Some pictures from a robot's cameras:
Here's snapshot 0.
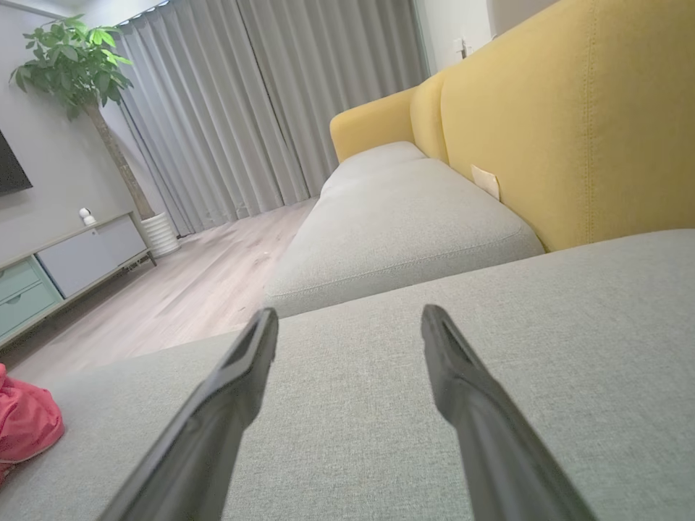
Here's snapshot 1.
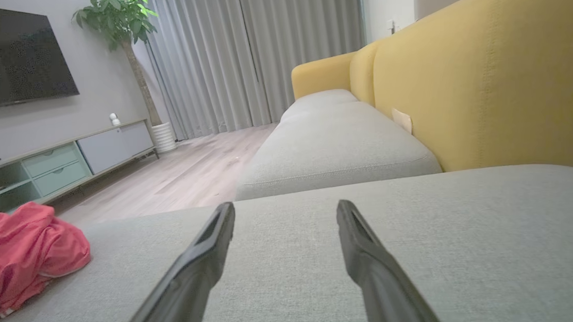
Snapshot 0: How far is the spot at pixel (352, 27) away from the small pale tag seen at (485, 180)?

3.09 meters.

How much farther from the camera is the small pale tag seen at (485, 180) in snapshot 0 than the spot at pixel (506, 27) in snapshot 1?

0.52 meters.

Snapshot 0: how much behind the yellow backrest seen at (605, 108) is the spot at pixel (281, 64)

3.05 meters.

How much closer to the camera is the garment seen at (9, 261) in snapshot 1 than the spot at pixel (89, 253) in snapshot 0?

2.14 meters.

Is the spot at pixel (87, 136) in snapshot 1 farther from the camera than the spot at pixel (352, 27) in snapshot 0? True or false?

False.

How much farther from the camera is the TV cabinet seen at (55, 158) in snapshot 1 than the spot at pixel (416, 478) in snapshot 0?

1.69 meters.

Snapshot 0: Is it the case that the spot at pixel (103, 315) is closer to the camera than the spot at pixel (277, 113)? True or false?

True.

